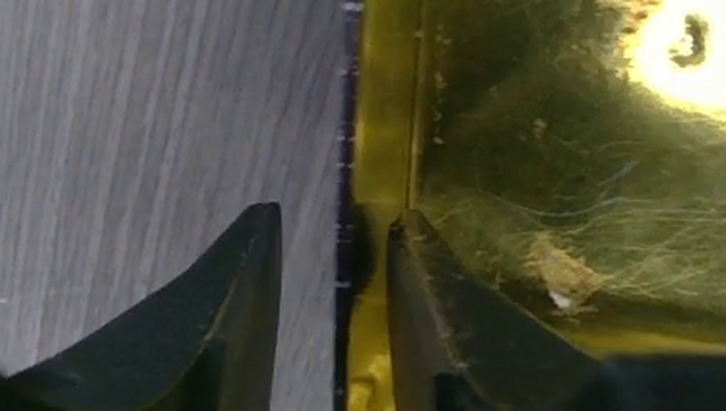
Checking: how far is the surface at (676,33) from the surface at (327,140)? Answer in mm. Roughly is fine. Number only. -> 71
Camera distance of the surface at (181,229)? Answer in mm. Roughly is fine. Number only. -> 191
Depth of the surface at (82,404) from the viewer? Answer in mm. Roughly is fine. Number only. -> 68
For this image, determine the depth of the surface at (327,140). Answer in mm. Roughly is fine. Number only. -> 174
how far away is the surface at (690,320) from the camera in this shot
Answer in mm. Roughly is fine. Number only. -> 167
Compute the norm of the vector from the surface at (690,320) to the surface at (76,363). Answer in mm. Roughly is fine. Number only. -> 125
Compute the depth of the surface at (676,33) in camera coordinates. Answer in mm. Roughly is fine. Number only. -> 149
Please estimate how far the surface at (82,404) lies from the surface at (181,229). Answer in mm. Roughly is fine. Number only. -> 125
